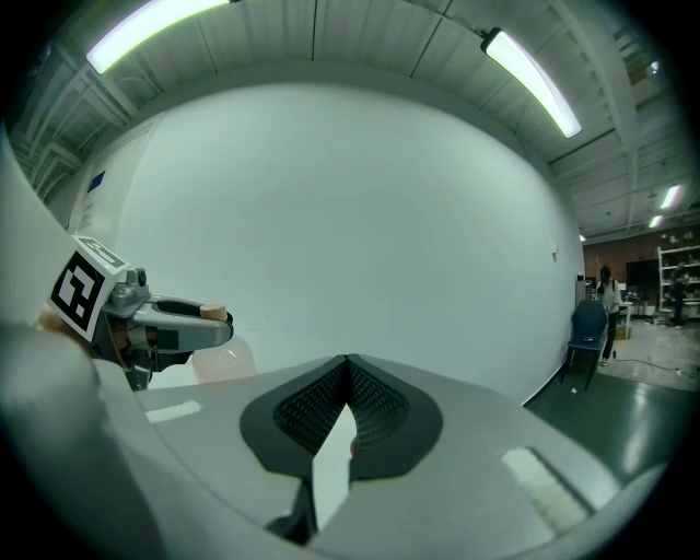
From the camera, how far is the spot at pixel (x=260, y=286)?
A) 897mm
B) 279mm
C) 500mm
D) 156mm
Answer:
C
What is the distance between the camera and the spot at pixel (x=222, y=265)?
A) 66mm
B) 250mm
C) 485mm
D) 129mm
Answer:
C
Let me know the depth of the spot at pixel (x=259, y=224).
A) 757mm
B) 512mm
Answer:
B
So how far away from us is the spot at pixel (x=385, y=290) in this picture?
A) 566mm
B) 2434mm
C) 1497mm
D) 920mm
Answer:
A
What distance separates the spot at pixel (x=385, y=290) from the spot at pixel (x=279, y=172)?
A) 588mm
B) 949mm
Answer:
A
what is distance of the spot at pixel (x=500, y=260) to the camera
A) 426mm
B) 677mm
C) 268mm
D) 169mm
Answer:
B
